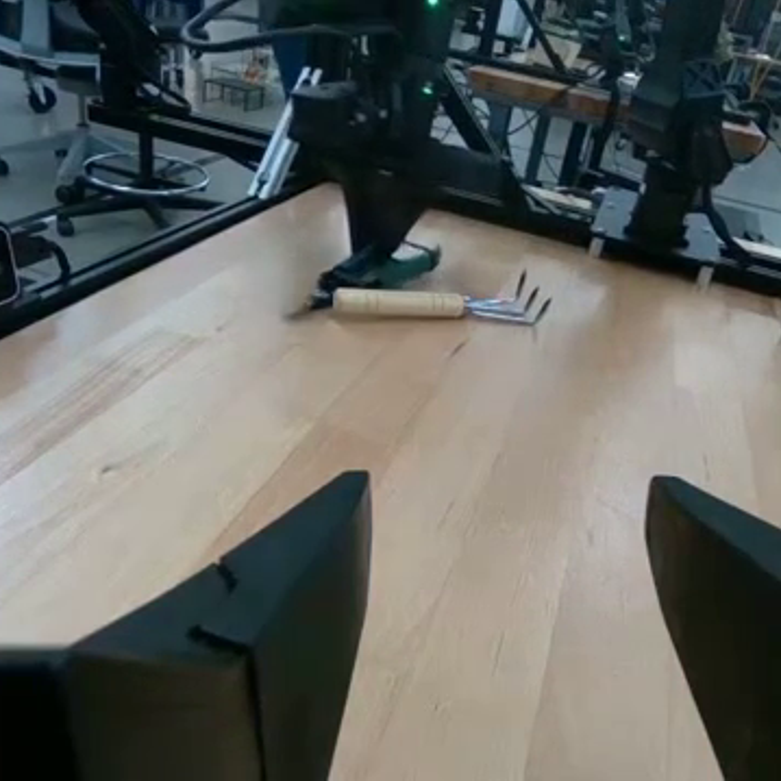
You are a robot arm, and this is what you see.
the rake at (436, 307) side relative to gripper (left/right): left
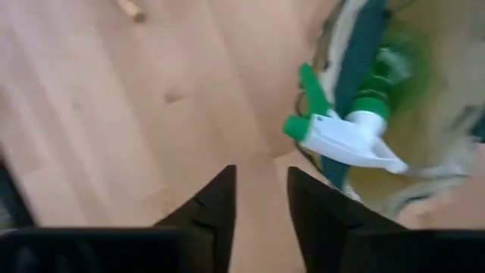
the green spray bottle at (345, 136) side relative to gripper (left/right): right
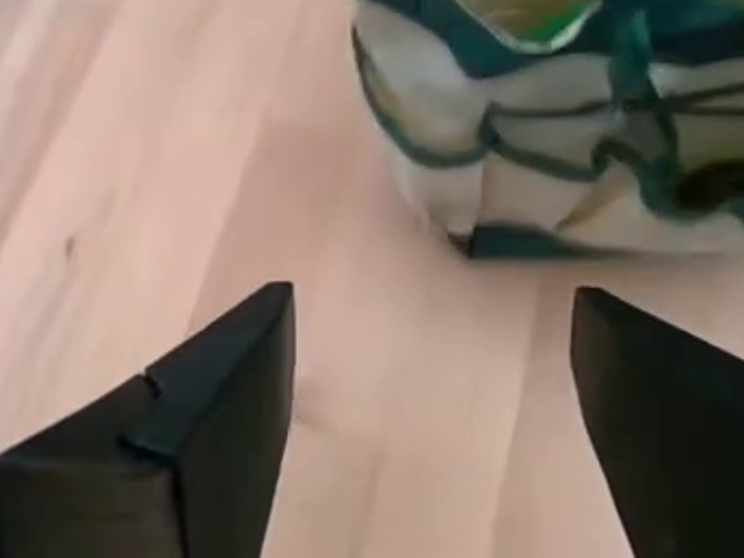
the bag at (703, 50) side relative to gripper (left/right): right
